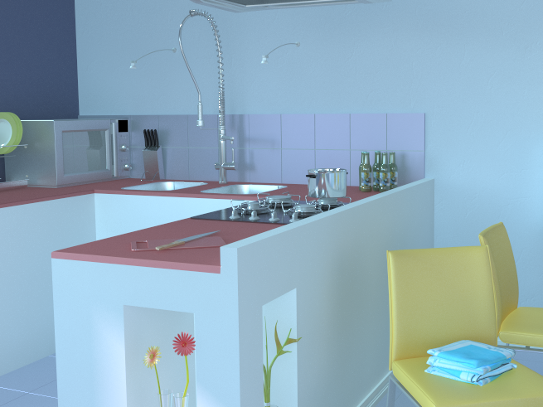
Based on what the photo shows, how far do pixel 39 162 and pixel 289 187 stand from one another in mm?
1312

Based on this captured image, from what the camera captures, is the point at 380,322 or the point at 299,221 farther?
the point at 380,322

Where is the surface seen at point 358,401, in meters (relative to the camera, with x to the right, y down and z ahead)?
(0.32, 0.73, 2.70)

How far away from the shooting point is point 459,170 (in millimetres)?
3521

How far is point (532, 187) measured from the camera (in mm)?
3377

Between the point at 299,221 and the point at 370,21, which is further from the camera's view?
the point at 370,21

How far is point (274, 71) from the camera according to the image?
3904mm

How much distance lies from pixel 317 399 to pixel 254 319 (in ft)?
1.82

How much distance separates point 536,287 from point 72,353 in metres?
2.23

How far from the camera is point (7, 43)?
13.2ft

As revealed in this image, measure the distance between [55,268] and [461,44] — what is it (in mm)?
2225

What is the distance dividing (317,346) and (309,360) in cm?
7

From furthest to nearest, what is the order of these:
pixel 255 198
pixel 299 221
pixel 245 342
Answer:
1. pixel 255 198
2. pixel 299 221
3. pixel 245 342

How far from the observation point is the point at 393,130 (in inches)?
143

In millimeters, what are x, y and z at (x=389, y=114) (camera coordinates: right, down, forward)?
(587, -442, 3631)

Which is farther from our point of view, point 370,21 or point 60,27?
point 60,27

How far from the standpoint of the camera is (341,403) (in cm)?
255

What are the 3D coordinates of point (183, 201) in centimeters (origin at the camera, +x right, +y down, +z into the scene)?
(-42, -1, 354)

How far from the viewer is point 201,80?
13.5 ft

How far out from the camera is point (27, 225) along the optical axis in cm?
339

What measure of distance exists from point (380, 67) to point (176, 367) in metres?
1.99

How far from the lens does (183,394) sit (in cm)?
203

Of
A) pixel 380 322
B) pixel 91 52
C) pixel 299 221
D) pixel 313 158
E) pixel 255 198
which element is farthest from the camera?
pixel 91 52
